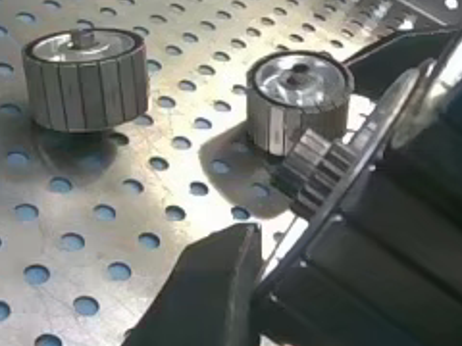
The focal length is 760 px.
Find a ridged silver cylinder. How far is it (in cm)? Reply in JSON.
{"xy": [85, 74], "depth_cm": 20.4}
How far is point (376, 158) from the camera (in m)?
0.072
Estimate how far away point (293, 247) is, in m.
0.080
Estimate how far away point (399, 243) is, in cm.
7.2
